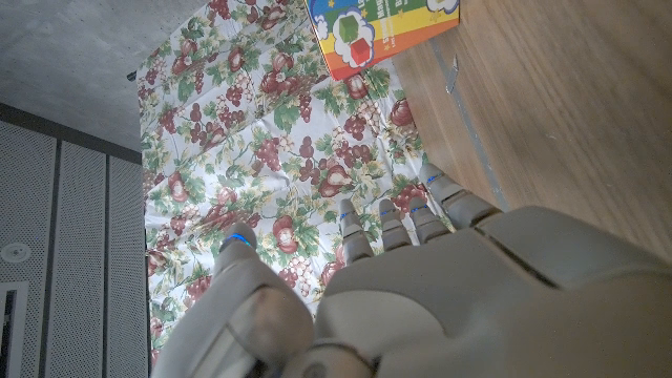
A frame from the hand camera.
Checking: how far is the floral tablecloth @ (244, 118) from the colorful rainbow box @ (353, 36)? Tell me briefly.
Around 56.4cm, point to point.
